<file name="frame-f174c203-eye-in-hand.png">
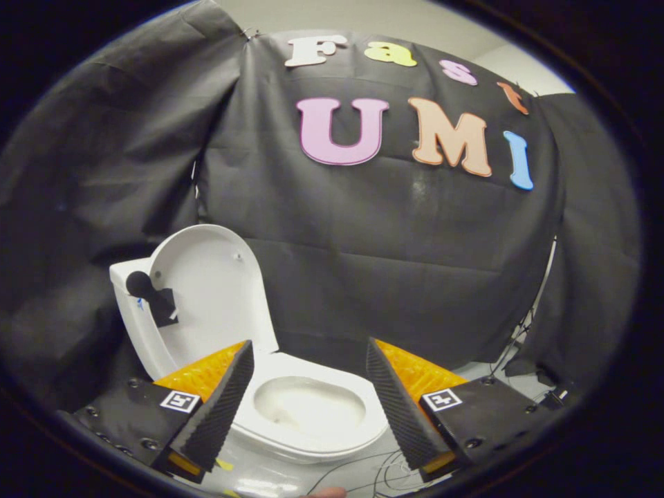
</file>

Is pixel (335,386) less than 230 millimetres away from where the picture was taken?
No.

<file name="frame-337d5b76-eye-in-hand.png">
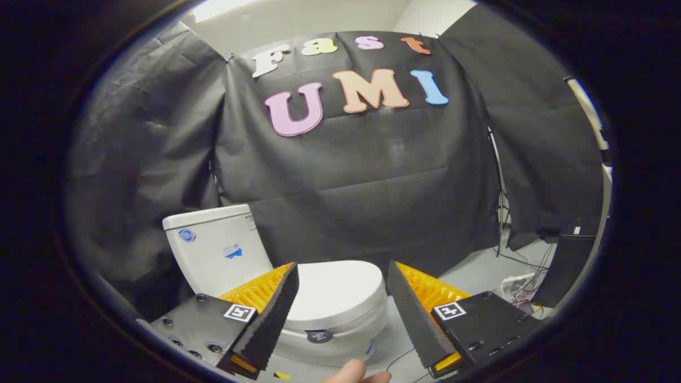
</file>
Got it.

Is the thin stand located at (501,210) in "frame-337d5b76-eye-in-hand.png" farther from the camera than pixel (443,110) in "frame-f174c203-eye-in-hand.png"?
Yes.

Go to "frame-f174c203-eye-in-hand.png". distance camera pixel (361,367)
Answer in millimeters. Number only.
817

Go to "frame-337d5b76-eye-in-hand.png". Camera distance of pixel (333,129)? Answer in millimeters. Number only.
816

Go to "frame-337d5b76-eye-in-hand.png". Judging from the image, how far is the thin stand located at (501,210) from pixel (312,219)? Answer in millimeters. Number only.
1118

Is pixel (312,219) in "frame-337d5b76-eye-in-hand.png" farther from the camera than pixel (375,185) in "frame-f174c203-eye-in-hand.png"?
Yes.

